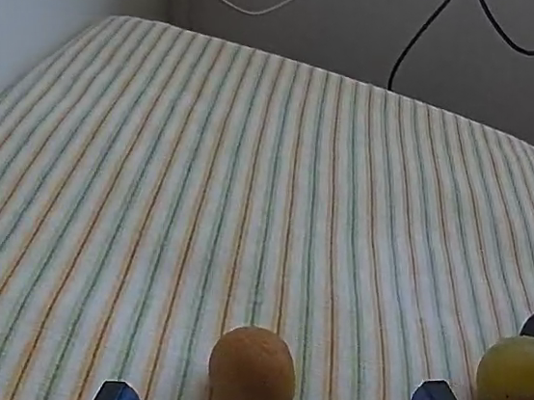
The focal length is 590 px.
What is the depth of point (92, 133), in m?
0.250
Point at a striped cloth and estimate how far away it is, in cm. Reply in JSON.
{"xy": [250, 178], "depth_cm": 25.6}
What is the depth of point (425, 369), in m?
0.203
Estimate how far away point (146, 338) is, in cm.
18.1
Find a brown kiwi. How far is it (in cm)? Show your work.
Location: (253, 388)
Edge pixels: (208, 375), (296, 375)
Apparent span = 296 - 208 = 88 px
True span ≈ 2.5 cm
Depth = focal length × true span / apparent span = 590 × 2.5 / 88 = 16.8 cm
